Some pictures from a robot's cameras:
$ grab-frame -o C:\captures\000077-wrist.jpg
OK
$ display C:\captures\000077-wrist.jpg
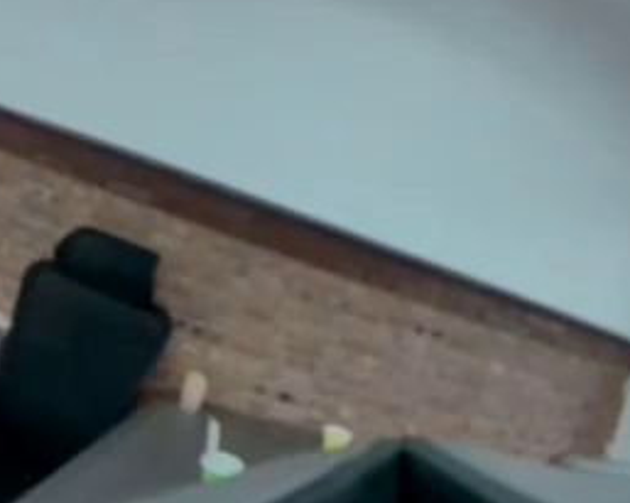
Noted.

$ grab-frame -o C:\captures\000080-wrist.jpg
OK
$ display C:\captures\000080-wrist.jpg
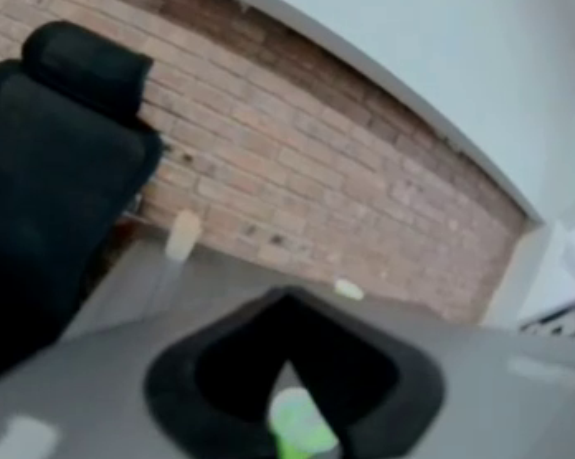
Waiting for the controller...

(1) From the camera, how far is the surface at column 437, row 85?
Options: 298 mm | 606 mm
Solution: 606 mm
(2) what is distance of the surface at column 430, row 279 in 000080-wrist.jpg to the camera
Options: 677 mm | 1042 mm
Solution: 1042 mm
